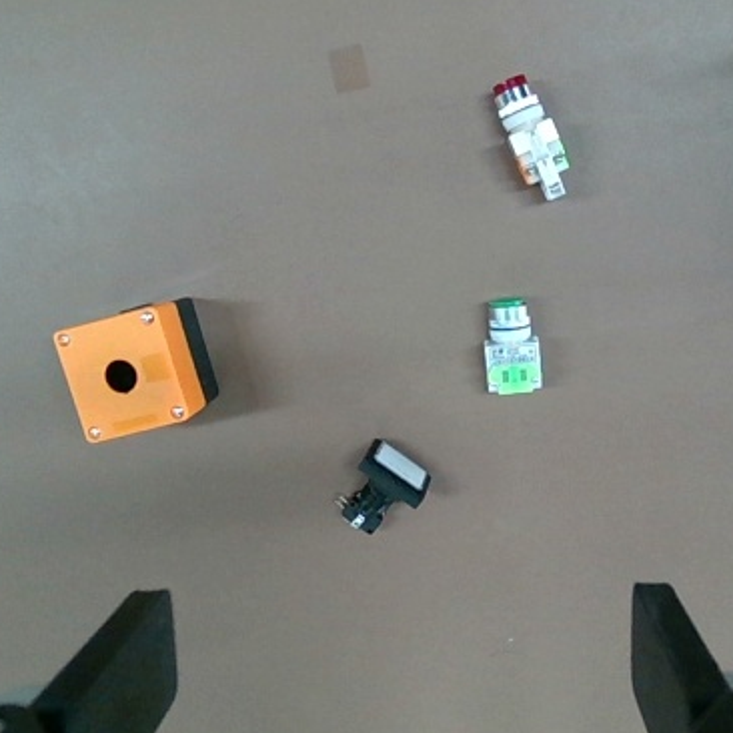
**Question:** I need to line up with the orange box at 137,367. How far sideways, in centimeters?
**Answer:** left 19.5 cm

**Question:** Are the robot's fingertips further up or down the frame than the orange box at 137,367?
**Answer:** down

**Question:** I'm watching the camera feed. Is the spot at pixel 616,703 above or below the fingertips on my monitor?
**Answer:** below

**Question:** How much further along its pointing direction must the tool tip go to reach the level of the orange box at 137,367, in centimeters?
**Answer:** around 33.2 cm

